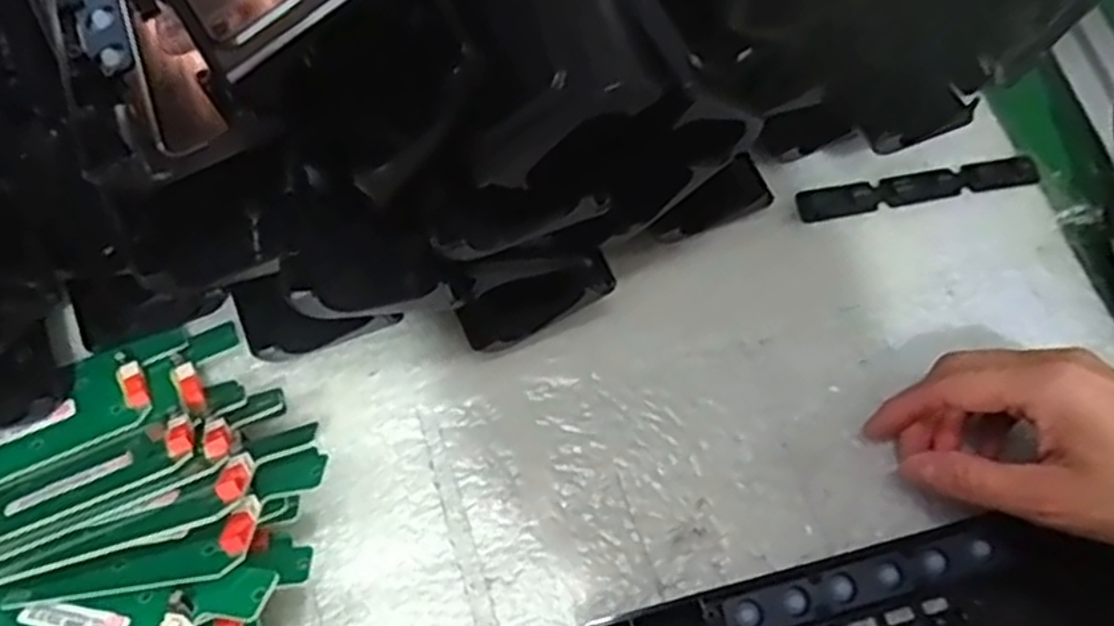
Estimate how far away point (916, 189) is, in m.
0.440
